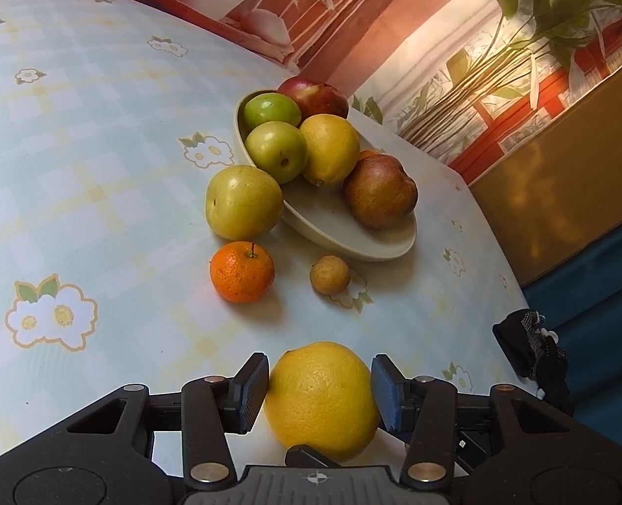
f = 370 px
Operator: I need to know which is nearer the camera, pixel [218, 234] or pixel [374, 251].
Robot: pixel [218, 234]
Operator: Does the gap between the lens and pixel [7, 244] exceed 0.2 m?
Robot: no
Operator: Which has more distance from the camera: pixel [232, 56] or pixel [312, 221]?
Robot: pixel [232, 56]
Operator: Guess how far pixel [438, 334] is from the lens.
Robot: roughly 0.294 m
Operator: Quick check: how far is pixel [218, 234] from pixel [312, 221]?
Robot: roughly 0.085 m
Operator: Find the distance between pixel [116, 356] and the camera.
Robot: roughly 0.137 m
